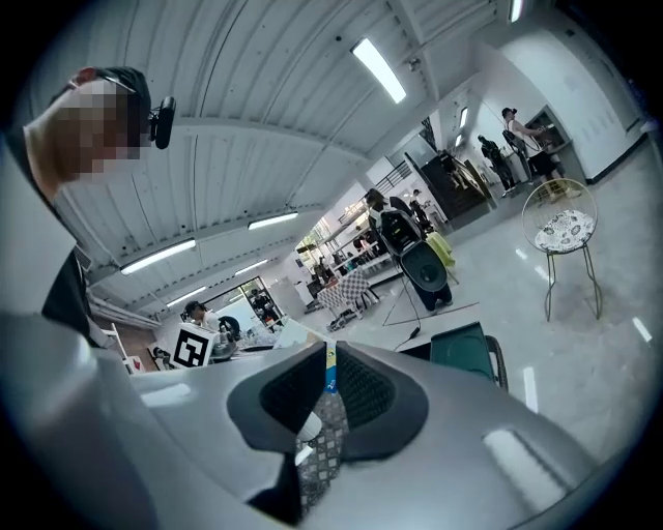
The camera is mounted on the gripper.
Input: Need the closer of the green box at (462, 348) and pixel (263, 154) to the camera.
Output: The green box at (462, 348).
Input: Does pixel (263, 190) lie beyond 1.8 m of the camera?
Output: Yes.
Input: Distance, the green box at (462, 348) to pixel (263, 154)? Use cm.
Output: About 262.8 cm.
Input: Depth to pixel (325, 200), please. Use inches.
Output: About 167.3 in.
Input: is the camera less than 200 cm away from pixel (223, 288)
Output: No.
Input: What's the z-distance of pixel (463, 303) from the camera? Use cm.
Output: About 130.1 cm.
